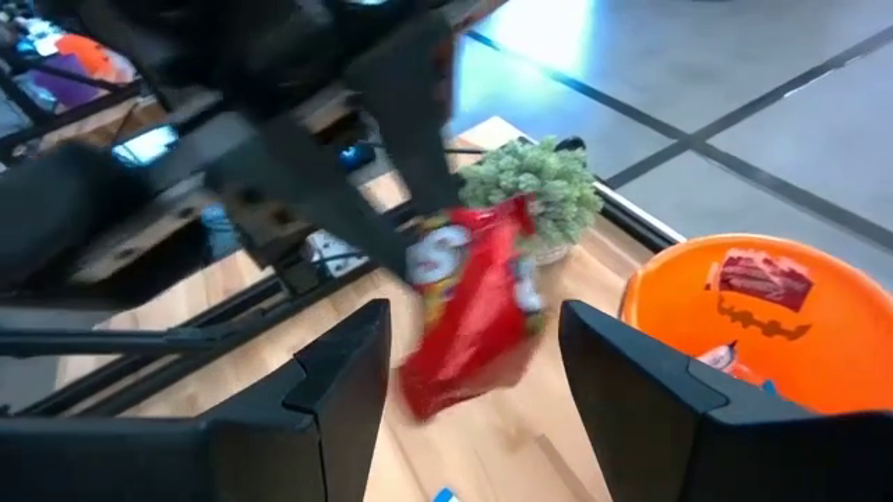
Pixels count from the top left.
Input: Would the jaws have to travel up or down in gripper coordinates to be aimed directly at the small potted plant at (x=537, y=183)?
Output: down
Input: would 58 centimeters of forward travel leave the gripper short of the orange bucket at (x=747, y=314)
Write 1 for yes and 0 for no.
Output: 0
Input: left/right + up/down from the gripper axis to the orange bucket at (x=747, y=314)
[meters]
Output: 0.247 meters to the right, 0.133 meters down
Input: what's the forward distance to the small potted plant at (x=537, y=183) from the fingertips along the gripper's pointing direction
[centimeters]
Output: 35.6 centimeters
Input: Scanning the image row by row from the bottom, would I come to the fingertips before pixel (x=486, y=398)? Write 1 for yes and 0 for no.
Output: 0
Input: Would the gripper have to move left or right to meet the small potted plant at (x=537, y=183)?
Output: right
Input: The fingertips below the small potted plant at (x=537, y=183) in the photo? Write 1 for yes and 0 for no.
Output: 1
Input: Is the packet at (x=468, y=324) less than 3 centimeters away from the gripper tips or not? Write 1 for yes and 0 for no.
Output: 1
